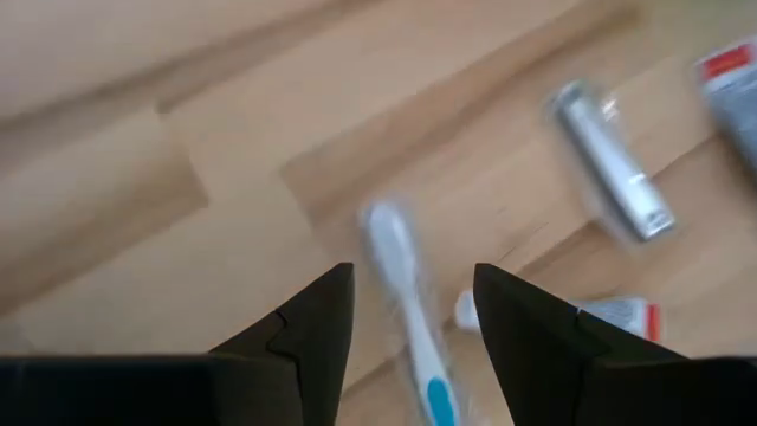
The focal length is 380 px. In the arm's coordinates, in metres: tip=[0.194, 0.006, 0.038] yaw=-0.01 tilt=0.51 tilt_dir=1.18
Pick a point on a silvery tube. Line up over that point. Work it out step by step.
Silvery tube: pixel (613, 162)
Where the gripper would land: (380, 277)
Error right in the picture ≈ 0.108 m
Error up in the picture ≈ 0.052 m
Picture right, in the arm's axes = (cos(yaw), sin(yaw)) = (cos(-0.01), sin(-0.01)) = (1.000, -0.010)
Picture up, in the arm's axes = (-sin(yaw), cos(yaw)) = (0.010, 1.000)
Move = error right · picture right + error up · picture up = 0.108 · (1.000, -0.010) + 0.052 · (0.010, 1.000) = (0.109, 0.051) m
New position = tip + move = (0.194, 0.006) + (0.109, 0.051) = (0.303, 0.057) m
Length of the move = √(0.109² + 0.051²) = 0.120 m
Lined up before moving (within 0.02 m)? 0.120 ≥ 0.02, so no
